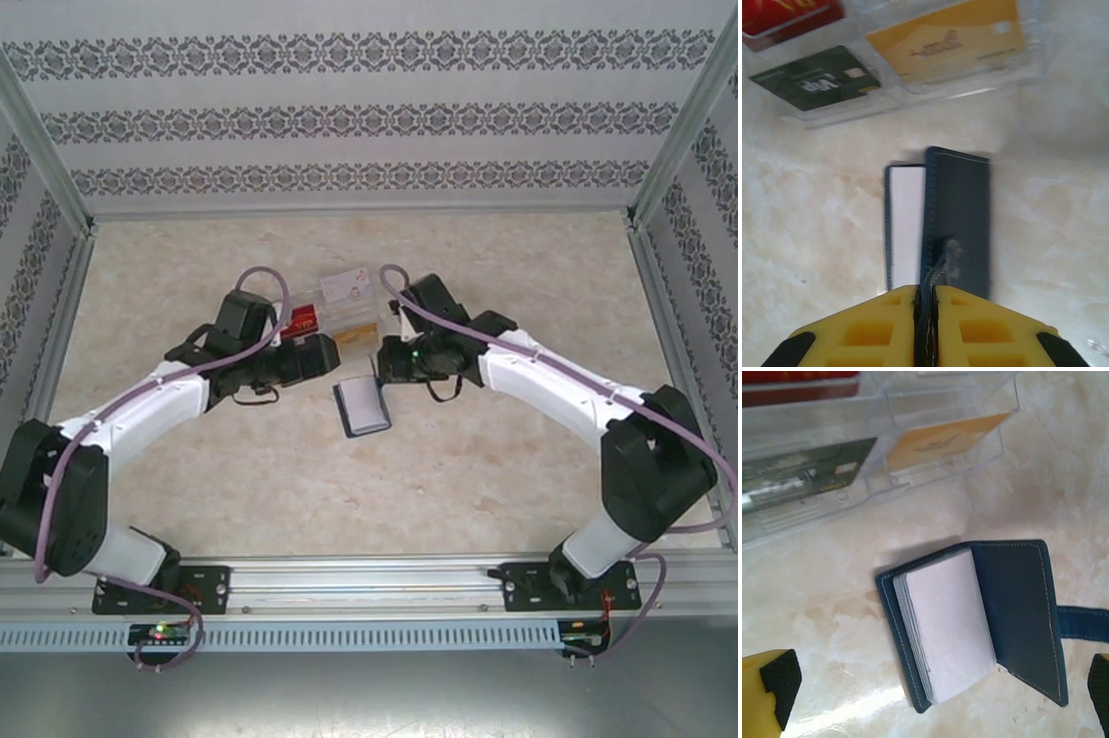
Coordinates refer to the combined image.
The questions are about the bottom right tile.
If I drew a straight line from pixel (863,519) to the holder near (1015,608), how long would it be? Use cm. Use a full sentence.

Measured point to point, pixel (863,519) and the holder near (1015,608) are 11.4 centimeters apart.

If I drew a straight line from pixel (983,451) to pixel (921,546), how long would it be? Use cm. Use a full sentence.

Measured point to point, pixel (983,451) and pixel (921,546) are 10.2 centimeters apart.

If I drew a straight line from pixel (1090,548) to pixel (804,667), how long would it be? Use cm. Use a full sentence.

Measured point to point, pixel (1090,548) and pixel (804,667) are 32.5 centimeters apart.

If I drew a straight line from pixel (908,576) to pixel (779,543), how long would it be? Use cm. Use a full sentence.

Measured point to point, pixel (908,576) and pixel (779,543) are 7.5 centimeters apart.

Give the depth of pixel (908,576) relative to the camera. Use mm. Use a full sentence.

The range from the camera to pixel (908,576) is 189 millimeters.

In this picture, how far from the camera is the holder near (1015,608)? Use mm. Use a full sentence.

From the viewpoint of this photo, the holder near (1015,608) is 193 millimeters away.

